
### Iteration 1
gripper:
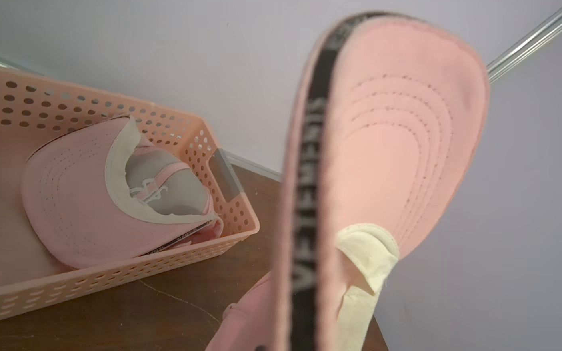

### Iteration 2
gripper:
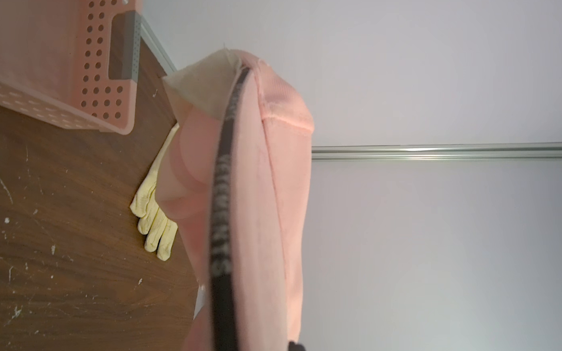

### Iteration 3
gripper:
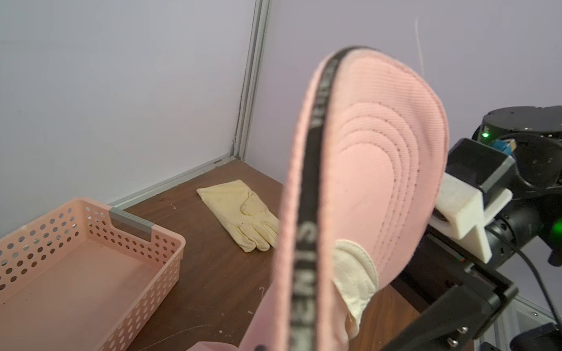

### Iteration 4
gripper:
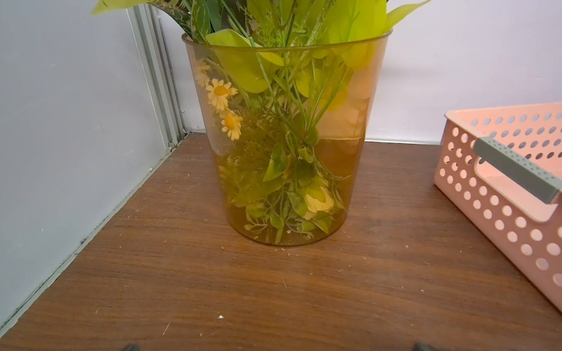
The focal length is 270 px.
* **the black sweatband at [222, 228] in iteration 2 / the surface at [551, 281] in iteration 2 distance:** 79 centimeters.
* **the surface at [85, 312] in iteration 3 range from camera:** 36 centimeters.
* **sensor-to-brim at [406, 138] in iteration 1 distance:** 10 centimeters.
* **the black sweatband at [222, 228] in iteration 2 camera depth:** 6 centimeters.
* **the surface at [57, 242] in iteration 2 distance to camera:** 31 centimeters.
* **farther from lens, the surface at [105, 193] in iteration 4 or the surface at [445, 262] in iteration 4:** The surface at [105, 193] in iteration 4.
